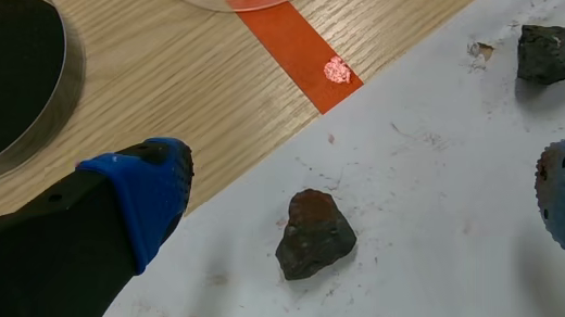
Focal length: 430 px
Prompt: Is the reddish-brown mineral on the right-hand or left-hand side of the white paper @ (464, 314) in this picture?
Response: Left

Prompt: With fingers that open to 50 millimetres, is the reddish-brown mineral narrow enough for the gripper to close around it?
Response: Yes

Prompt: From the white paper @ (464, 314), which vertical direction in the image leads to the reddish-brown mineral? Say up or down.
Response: Up

